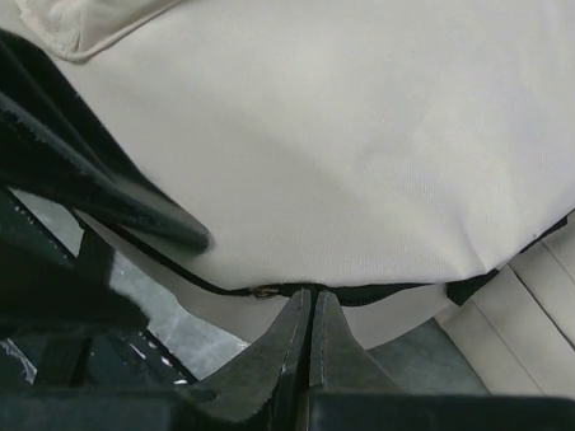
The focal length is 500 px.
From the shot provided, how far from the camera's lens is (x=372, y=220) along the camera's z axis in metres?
0.195

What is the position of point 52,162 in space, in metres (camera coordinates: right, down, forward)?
(-0.053, -0.012, 0.118)

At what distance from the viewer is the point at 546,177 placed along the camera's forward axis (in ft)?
0.672

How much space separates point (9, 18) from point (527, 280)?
0.288 metres

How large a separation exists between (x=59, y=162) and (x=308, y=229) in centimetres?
9.6

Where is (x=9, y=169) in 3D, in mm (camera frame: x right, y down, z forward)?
(-59, -10, 112)

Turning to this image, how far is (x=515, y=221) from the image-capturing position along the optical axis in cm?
19.8

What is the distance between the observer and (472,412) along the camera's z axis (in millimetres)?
31

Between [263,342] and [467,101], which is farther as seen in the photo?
[467,101]

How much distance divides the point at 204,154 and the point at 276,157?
1.19 inches

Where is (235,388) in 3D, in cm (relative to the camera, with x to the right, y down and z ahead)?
(-0.8, 2.7, 7.7)

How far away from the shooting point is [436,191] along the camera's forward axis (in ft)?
0.660

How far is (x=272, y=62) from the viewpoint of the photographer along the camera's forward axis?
0.225 meters

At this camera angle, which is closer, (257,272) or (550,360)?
(257,272)

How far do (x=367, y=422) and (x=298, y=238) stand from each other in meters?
0.159

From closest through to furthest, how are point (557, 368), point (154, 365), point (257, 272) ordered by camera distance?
point (257, 272)
point (557, 368)
point (154, 365)

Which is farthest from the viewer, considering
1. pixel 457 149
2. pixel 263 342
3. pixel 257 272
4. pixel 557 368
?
pixel 557 368

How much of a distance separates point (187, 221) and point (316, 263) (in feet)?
0.166

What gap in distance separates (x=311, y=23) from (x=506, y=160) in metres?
0.106

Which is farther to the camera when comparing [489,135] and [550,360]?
[550,360]

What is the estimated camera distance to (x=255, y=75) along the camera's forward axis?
22.5 centimetres

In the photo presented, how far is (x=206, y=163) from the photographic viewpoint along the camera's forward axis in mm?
211

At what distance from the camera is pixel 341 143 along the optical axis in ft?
0.685
